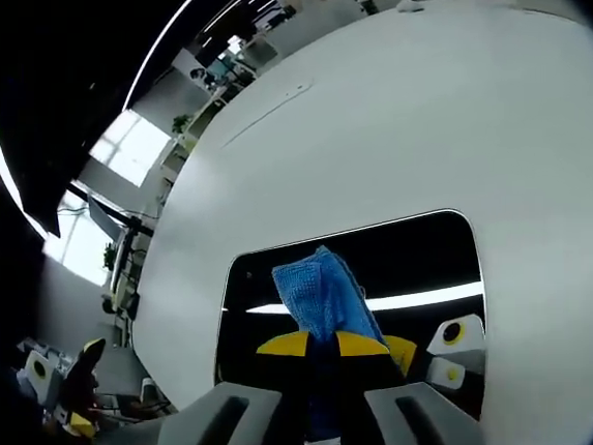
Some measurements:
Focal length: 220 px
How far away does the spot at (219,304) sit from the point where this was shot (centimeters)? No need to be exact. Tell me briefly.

Close to 22 cm.

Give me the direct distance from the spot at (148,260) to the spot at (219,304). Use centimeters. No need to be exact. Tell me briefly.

Around 59 cm, point to point.

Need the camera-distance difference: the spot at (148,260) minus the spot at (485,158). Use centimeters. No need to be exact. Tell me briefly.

Estimated 51 cm.

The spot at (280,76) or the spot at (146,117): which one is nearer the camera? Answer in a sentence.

It looks like the spot at (280,76) is nearer.

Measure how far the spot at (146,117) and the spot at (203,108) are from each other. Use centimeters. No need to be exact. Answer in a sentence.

I get 192 cm.

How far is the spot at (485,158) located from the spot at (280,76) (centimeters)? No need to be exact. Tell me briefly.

About 65 cm, straight-line.

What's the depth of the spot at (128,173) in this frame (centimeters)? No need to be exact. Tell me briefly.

Roughly 378 cm.

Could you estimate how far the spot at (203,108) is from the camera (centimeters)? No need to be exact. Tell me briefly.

Depth: 340 cm.

